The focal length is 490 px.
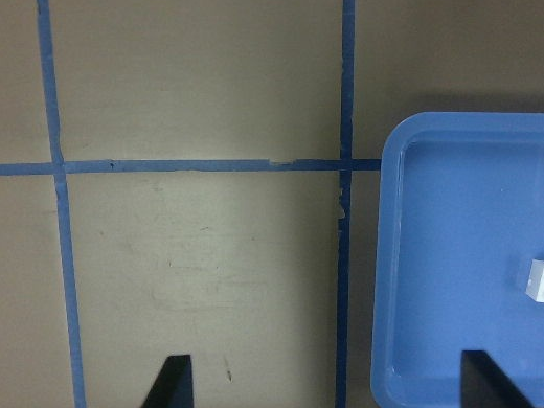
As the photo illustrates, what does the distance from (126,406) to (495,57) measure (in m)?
0.45

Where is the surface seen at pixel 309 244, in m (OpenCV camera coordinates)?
(0.032, 0.035, 0.424)

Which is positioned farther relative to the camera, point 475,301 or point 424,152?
point 475,301

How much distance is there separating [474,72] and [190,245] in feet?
0.91

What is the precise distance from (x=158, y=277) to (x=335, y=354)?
174 millimetres

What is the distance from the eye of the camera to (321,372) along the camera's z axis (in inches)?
17.68

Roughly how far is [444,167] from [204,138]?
7.98 inches

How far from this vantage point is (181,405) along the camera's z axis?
0.443 feet

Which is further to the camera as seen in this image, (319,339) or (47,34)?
(319,339)

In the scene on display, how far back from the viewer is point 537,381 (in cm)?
43.8

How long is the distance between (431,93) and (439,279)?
162 mm

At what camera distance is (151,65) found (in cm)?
39.4

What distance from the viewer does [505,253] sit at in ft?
1.38

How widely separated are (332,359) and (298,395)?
48 mm

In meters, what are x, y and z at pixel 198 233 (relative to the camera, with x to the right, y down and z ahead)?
(-0.064, 0.026, 0.423)

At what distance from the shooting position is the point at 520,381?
43.9 cm

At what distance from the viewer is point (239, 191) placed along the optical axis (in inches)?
16.33

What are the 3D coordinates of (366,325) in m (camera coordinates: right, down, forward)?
(0.085, 0.110, 0.438)

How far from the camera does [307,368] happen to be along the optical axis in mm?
448

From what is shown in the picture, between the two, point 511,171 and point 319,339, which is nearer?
point 511,171

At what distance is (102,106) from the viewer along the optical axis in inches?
15.81
